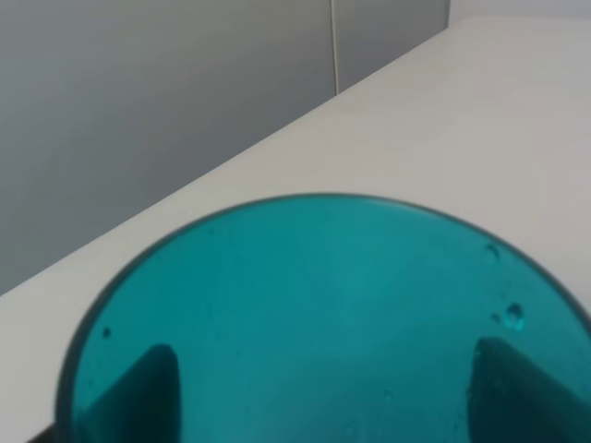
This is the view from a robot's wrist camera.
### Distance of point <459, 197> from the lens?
I'd estimate 28.9 cm.

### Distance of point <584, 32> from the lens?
I'd estimate 53.8 cm.

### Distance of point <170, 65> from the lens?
I'd estimate 43.1 cm.

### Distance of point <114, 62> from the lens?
I'd estimate 39.6 cm.

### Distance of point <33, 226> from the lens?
I'd estimate 38.0 cm.

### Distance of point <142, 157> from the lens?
I'd estimate 43.3 cm.

